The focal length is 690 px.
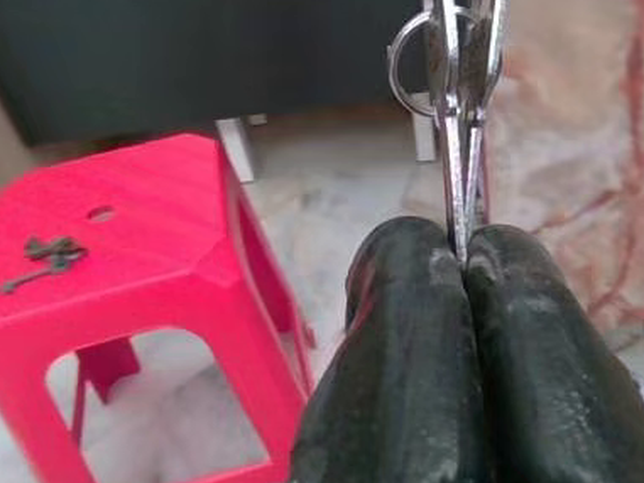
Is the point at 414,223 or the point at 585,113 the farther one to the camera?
the point at 585,113

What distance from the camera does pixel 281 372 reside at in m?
0.751

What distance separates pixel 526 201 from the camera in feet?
2.068

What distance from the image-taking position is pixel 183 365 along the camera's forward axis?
1.132m

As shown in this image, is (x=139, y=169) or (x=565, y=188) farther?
(x=139, y=169)

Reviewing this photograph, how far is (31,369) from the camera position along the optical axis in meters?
0.682

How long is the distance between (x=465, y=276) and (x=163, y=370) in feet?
3.612

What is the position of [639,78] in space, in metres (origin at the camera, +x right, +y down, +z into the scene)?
(0.279, -0.144, 0.562)

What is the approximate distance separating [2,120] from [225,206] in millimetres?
735

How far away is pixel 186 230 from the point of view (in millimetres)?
694

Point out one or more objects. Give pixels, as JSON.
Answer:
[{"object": "ring", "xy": [392, 61]}]

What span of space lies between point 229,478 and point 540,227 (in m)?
0.466

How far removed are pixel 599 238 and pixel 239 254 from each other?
0.363 meters

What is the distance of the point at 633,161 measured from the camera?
0.607 m

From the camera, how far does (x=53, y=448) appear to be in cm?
74.7

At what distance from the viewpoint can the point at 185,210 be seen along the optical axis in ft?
2.373

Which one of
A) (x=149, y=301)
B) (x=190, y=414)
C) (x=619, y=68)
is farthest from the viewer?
(x=190, y=414)

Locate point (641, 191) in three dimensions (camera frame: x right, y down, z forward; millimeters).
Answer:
(311, -48, 626)
